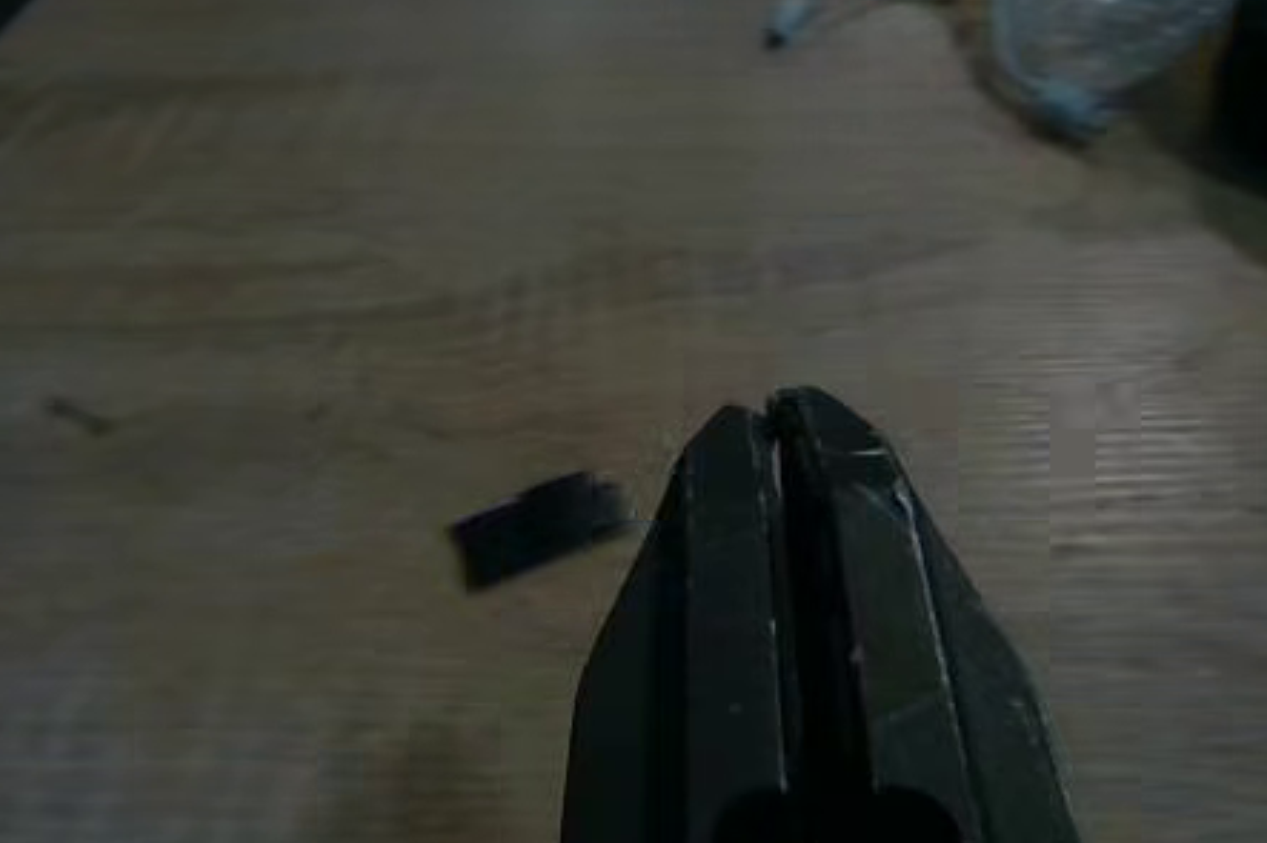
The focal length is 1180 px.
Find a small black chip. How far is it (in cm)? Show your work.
Location: (541, 530)
Edges: (455, 560), (622, 492)
Apparent span = sqrt((622 - 455)^2 + (560 - 492)^2) = 180 px
Real span ≈ 3.6 cm
Depth = focal length * real span / apparent span = 1180 * 3.6 / 180 = 23.6 cm
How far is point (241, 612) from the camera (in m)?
0.226
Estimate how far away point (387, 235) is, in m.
0.318
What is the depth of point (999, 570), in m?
0.222
